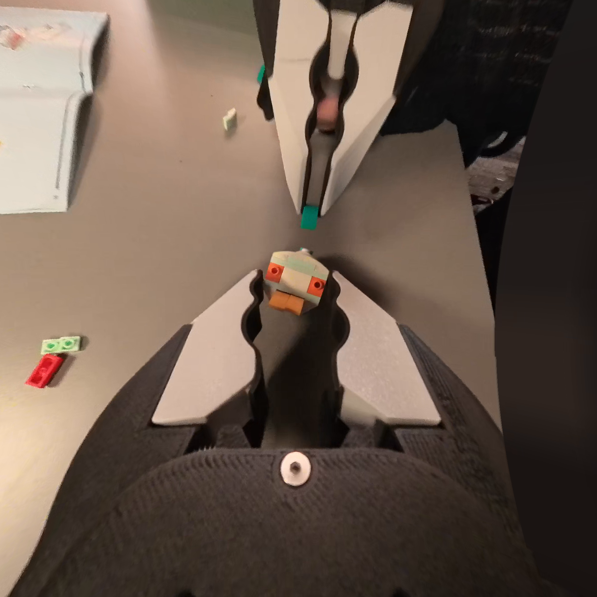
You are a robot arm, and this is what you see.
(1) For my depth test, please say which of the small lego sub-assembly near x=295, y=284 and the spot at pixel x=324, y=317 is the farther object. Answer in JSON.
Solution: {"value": "spot at pixel x=324, y=317"}
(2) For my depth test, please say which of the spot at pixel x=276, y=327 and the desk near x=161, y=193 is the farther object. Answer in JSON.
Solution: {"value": "desk near x=161, y=193"}
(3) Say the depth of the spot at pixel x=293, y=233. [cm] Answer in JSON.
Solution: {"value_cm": 18.4}
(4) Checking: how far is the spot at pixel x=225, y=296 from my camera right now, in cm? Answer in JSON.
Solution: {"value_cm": 10.9}
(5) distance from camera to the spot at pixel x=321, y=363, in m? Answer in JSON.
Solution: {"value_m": 0.152}
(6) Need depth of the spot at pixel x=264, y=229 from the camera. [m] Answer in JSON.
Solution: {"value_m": 0.183}
